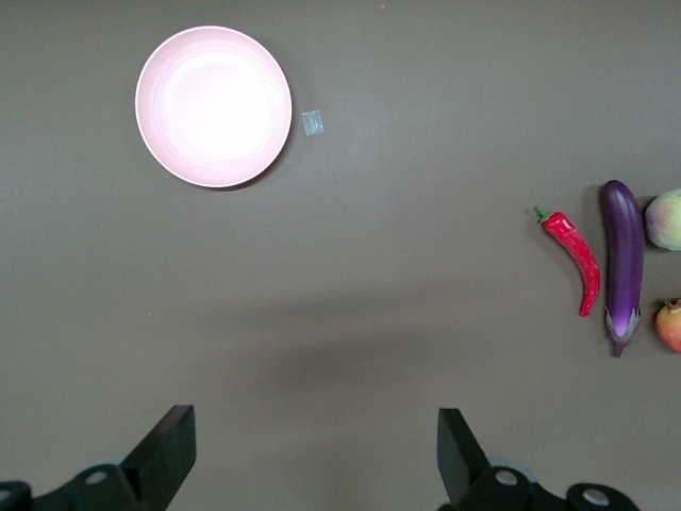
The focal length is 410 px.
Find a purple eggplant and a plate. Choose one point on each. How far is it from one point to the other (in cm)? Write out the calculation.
Purple eggplant: at (623, 215), depth ~ 53.8 cm
Plate: at (214, 95), depth ~ 53.8 cm
Offset across the image ~ 56.0 cm
Depth offset = 53.8 - 53.8 = 0.0 cm
Distance = sqrt(offset across the image**2 + depth offset**2) = sqrt(56.0**2 + 0.0**2) = 56.0 cm
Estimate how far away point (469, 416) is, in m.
0.604
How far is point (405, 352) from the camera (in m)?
0.591
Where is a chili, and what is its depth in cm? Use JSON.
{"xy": [557, 224], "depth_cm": 54.9}
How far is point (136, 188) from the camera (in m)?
0.556
